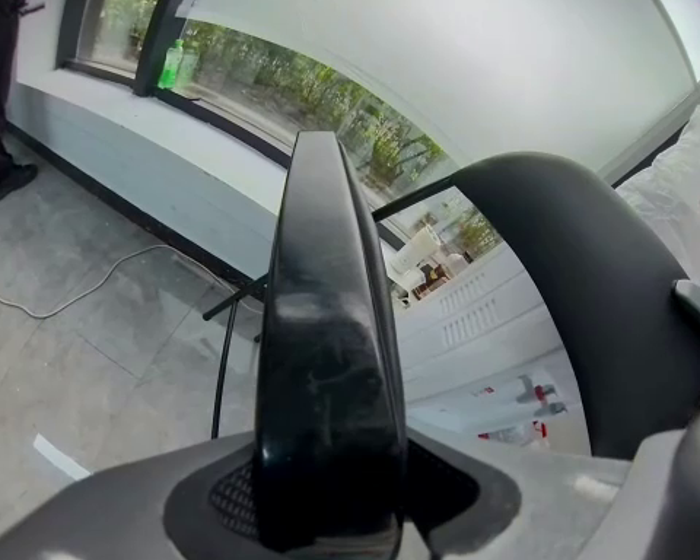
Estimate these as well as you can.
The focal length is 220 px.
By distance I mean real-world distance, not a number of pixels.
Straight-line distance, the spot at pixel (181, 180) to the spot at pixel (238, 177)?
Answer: My estimate is 17.5 cm.
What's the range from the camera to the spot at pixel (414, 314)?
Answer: That's 54.2 cm.
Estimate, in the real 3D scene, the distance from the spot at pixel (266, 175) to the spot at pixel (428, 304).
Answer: It comes to 62.4 cm.
